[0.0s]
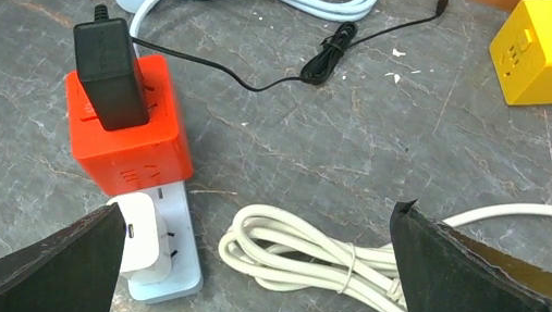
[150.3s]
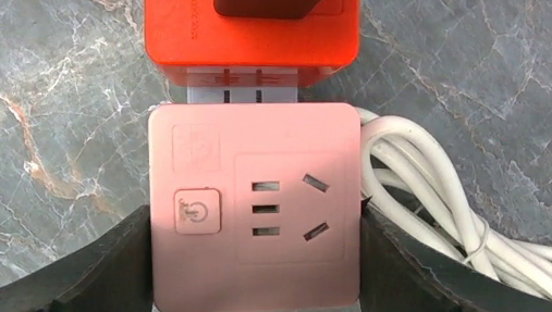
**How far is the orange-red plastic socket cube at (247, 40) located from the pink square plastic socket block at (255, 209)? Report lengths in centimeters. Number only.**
5

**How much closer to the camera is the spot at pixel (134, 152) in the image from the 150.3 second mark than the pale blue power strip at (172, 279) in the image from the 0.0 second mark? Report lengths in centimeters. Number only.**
7

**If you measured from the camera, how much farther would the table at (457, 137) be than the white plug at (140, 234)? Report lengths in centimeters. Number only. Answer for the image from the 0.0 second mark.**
11

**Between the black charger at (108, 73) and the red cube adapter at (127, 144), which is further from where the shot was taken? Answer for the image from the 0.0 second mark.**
red cube adapter

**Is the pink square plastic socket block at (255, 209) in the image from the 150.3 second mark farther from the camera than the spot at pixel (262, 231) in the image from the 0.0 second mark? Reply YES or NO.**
NO

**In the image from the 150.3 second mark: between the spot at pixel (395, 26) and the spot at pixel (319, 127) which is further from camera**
spot at pixel (395, 26)

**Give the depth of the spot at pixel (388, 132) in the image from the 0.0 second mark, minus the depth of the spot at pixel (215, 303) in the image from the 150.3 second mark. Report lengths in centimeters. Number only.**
23

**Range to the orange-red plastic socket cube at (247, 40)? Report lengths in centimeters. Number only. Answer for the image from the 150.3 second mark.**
13

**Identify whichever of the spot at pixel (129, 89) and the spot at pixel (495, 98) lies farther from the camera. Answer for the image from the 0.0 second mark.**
spot at pixel (495, 98)

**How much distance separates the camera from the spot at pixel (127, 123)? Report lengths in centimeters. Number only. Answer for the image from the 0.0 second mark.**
25

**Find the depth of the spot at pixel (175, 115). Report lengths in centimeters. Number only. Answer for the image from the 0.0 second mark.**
26

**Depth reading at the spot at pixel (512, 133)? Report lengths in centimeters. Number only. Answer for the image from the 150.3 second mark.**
23

